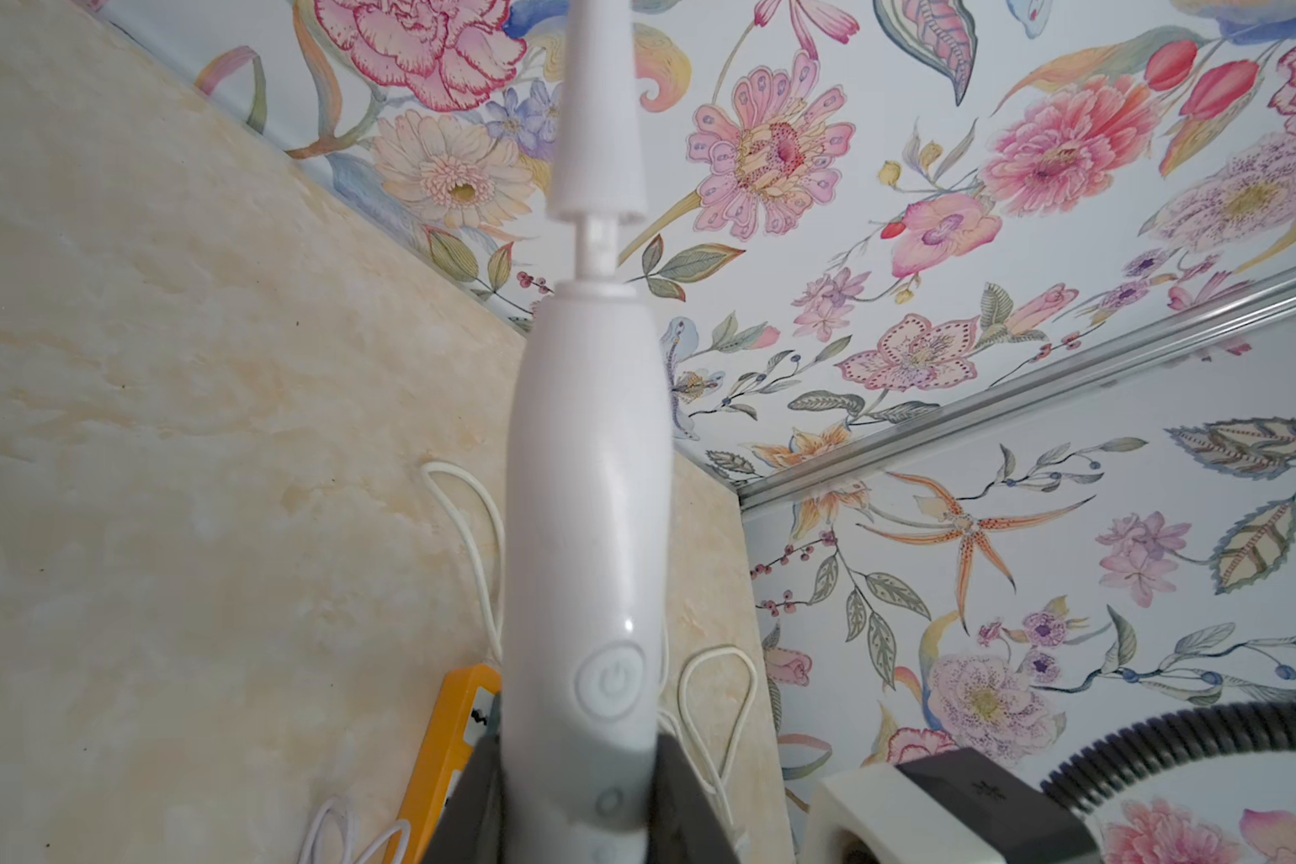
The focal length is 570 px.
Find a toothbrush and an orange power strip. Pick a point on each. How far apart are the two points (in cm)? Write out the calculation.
Toothbrush: pixel (591, 437), depth ≈ 6.6 cm
Orange power strip: pixel (462, 711), depth ≈ 36.9 cm
Gap in the image plane ≈ 18.0 cm
Depth gap = 36.9 - 6.6 = 30.3 cm
Distance = sqrt(gap in the image plane^2 + depth gap^2) = sqrt(18.0^2 + 30.3^2) = 35.2 cm
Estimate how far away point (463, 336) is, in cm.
54.3
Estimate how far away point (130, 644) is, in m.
0.277
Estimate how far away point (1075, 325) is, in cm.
66.0
